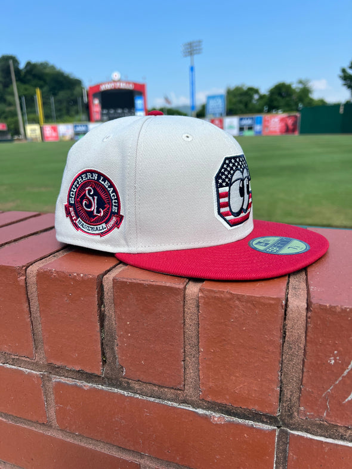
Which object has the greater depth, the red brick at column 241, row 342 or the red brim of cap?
The red brim of cap

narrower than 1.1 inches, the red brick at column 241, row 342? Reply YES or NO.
NO

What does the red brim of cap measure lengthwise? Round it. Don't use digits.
Seven inches

